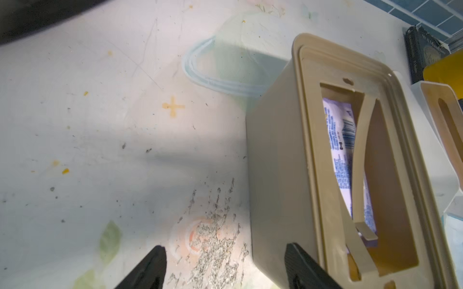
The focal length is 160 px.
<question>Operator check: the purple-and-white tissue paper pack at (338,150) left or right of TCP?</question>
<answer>right</answer>
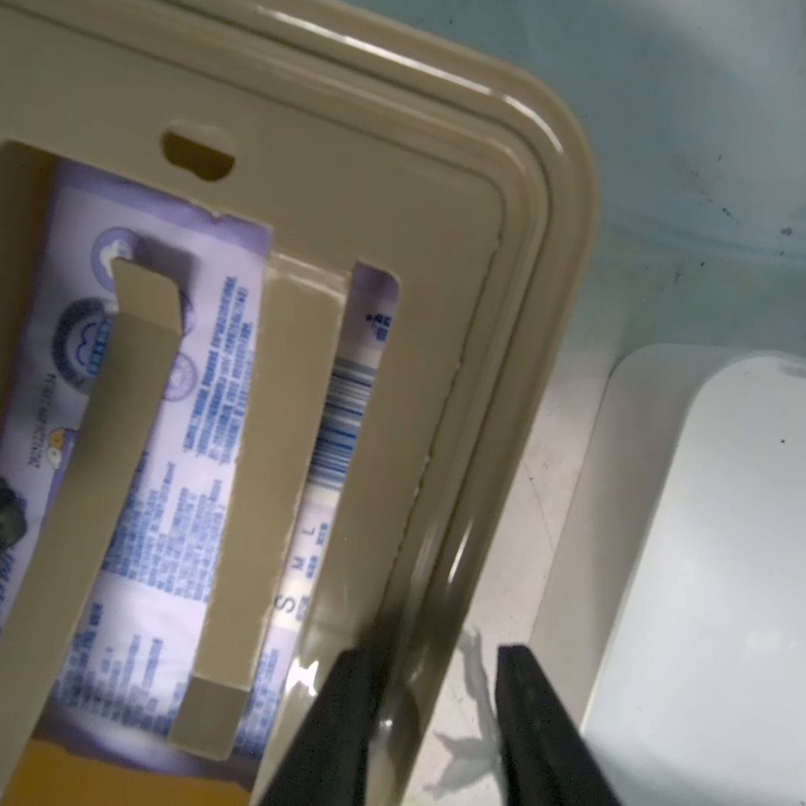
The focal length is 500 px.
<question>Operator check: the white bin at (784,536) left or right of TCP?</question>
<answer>right</answer>
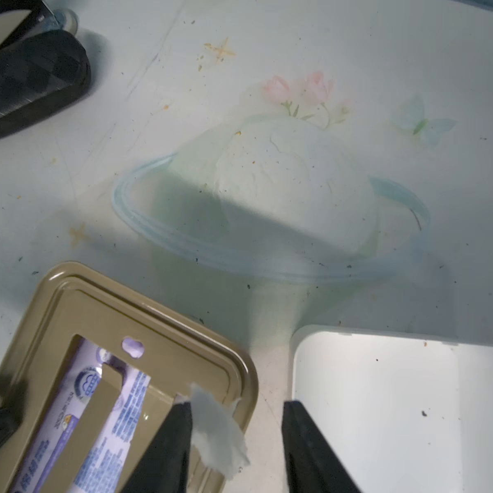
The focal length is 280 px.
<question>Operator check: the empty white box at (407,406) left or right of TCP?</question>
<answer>right</answer>
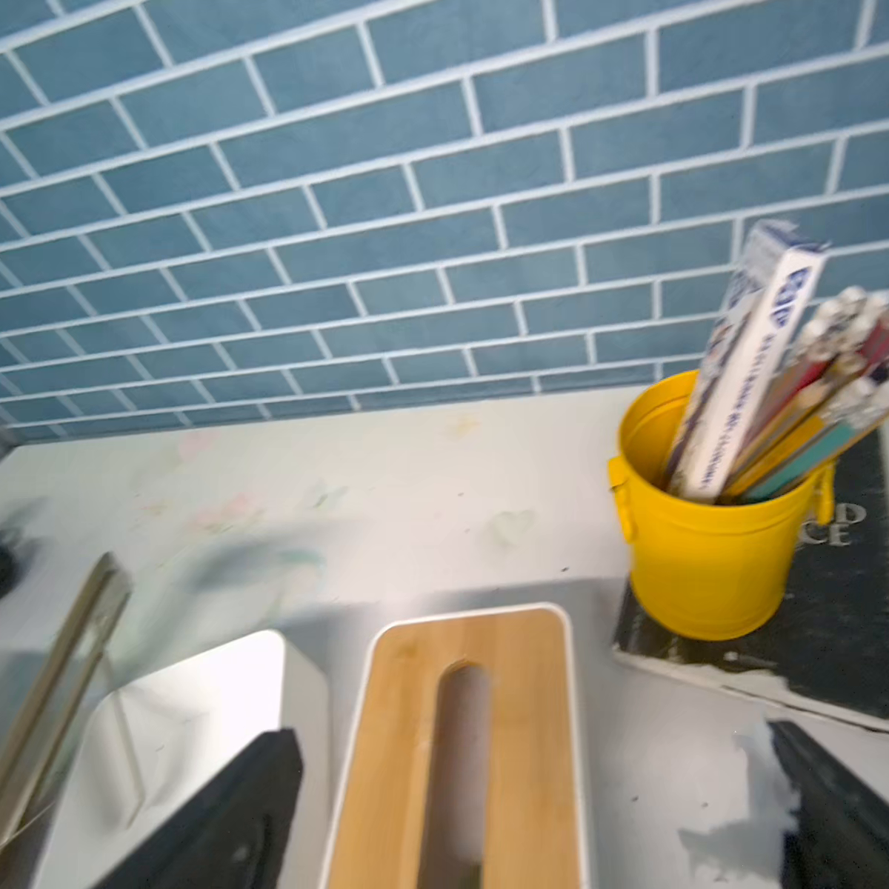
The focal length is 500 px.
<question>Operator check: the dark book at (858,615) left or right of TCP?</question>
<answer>right</answer>
